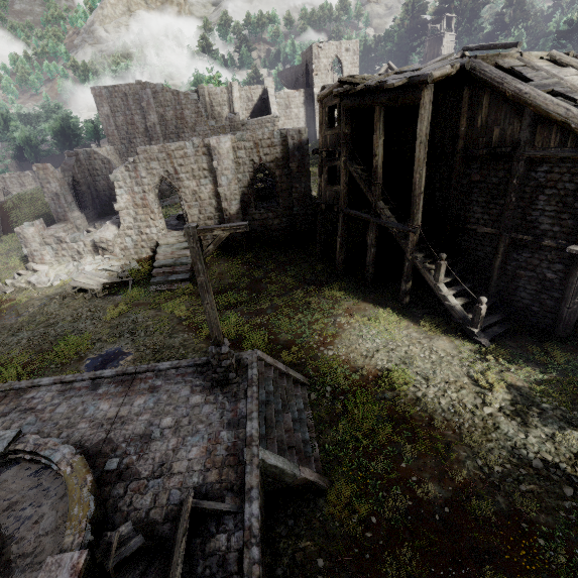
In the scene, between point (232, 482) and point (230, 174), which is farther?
point (230, 174)

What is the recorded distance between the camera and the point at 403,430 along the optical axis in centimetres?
952

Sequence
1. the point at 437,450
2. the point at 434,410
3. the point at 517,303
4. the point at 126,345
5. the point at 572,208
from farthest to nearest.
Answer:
1. the point at 126,345
2. the point at 517,303
3. the point at 572,208
4. the point at 434,410
5. the point at 437,450

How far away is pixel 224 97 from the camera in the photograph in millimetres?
44701

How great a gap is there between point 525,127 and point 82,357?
763 inches

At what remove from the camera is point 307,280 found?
1938 centimetres

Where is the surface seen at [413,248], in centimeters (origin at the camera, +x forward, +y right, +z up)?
(1390, 529, 173)

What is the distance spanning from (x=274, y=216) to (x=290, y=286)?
6.84 metres

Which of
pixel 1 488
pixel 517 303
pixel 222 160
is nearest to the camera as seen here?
pixel 1 488

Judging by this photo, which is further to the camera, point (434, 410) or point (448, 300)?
point (448, 300)

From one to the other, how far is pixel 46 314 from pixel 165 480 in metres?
15.7

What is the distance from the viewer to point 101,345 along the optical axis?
48.5 feet

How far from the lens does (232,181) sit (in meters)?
21.6

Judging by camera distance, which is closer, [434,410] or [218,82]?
[434,410]

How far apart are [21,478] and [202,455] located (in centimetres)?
381

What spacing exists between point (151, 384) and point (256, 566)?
6.01 m

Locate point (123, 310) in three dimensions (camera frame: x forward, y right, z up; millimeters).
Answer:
(17447, -9032, -1148)

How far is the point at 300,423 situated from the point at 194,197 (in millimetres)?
17641

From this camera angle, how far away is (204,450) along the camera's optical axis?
776cm

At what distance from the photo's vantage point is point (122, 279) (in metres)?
19.9

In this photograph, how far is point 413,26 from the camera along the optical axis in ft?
194

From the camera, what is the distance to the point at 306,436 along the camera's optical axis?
9335 millimetres

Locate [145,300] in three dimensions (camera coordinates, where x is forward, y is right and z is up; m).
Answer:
(18.50, -8.29, -0.63)
